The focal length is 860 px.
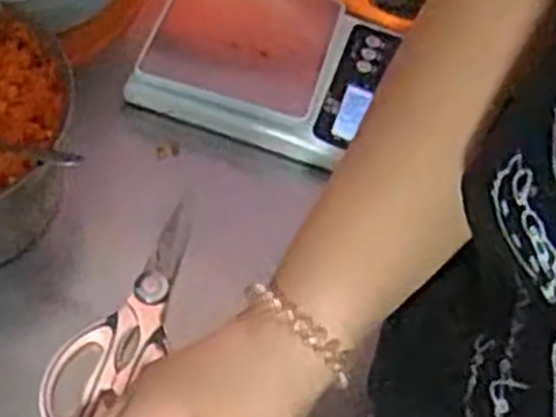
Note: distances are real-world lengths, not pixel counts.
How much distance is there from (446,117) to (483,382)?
0.133m

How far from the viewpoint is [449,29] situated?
1.430ft

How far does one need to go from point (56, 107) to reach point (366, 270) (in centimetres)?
28.6

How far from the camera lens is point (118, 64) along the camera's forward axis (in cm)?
74.9

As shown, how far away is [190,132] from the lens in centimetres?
70.9

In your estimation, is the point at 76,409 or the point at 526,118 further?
the point at 76,409

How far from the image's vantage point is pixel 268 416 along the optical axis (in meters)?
0.398

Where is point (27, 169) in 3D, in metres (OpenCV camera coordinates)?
(-0.165, -0.026, 0.551)

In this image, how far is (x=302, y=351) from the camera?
0.398m

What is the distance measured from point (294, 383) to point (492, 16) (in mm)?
194

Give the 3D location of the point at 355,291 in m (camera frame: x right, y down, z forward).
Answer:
(0.033, 0.037, 0.405)

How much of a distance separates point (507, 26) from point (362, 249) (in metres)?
0.124

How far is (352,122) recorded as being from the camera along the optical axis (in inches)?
27.78

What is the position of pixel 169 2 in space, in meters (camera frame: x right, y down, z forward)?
(-0.095, -0.183, 0.748)

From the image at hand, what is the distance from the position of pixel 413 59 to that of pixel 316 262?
0.381 ft

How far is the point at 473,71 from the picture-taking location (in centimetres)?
42.1

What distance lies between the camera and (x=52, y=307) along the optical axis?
2.125 feet

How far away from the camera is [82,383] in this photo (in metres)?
0.567

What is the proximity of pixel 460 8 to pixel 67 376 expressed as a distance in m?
0.336
